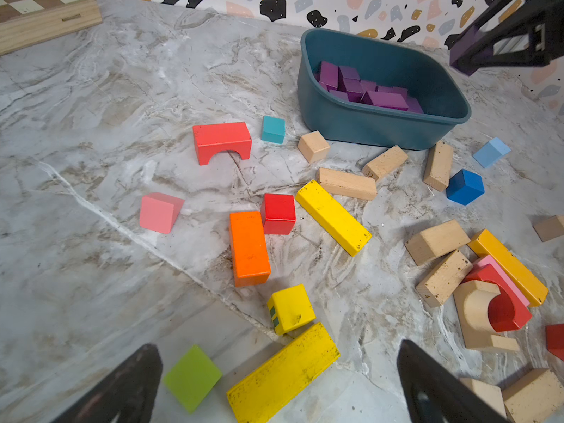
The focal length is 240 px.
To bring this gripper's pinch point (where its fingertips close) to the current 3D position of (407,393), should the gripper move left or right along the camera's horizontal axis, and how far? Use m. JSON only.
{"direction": "right", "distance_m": 0.047}

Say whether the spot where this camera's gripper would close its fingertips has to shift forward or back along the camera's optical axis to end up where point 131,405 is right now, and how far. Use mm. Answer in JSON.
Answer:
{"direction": "back", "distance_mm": 20}

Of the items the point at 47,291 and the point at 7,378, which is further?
the point at 47,291

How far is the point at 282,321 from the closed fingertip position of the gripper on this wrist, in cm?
9.2

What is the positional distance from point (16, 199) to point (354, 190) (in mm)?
322

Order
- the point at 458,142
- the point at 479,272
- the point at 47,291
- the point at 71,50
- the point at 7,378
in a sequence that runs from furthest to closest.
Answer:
1. the point at 458,142
2. the point at 71,50
3. the point at 479,272
4. the point at 47,291
5. the point at 7,378

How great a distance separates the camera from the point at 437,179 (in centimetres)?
32.8

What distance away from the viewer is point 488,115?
482mm

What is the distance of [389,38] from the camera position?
0.600m

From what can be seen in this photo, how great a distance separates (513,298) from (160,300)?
34.1cm

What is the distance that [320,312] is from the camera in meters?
0.217

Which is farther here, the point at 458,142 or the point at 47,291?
the point at 458,142

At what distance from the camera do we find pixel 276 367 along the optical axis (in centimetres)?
17.6

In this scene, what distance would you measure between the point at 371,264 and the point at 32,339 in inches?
11.24

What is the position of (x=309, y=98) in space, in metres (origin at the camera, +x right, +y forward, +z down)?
(0.034, 0.304, -0.133)

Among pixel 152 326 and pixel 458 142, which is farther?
pixel 458 142

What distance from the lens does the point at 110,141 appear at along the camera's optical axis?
249 mm

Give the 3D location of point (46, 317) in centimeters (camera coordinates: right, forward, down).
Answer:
(-17.1, 16.8, 7.2)

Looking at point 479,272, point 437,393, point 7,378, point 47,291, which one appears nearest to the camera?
point 437,393

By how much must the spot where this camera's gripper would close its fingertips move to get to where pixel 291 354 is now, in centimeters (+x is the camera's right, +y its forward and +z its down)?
(0.8, 8.8, 5.1)

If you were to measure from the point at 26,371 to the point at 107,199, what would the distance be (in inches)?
5.03

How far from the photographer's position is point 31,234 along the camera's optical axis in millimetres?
191

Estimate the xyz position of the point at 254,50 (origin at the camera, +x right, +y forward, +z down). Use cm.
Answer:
(-4.6, 39.5, -24.6)

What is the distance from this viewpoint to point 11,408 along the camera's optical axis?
0.469 ft

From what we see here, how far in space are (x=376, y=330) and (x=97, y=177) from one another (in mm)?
298

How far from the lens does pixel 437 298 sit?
237 millimetres
